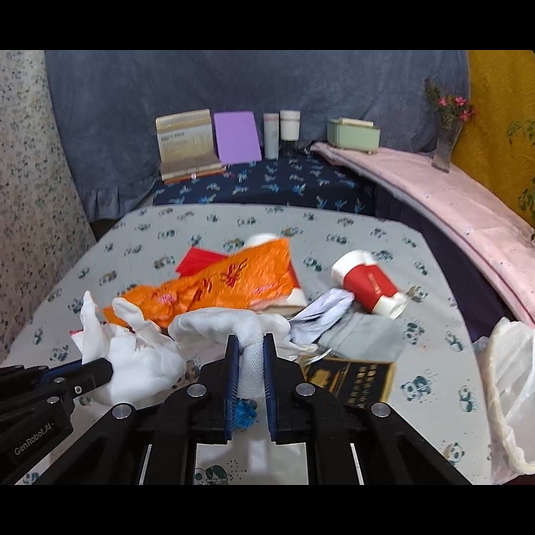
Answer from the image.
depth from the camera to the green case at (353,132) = 777 mm.
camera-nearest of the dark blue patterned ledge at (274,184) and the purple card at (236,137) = The dark blue patterned ledge.
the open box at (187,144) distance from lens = 804 mm.
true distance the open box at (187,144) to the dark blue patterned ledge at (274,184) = 396 mm.
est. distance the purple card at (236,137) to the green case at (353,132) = 443 mm.
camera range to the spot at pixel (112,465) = 39 mm.
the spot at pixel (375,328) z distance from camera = 227 mm.
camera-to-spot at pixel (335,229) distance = 434 mm.
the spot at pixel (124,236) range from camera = 444 mm.
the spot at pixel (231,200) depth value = 625 mm.
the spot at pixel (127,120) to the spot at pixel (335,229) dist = 802 mm.
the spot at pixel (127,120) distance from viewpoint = 655 mm.
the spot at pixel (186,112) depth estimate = 748 mm.
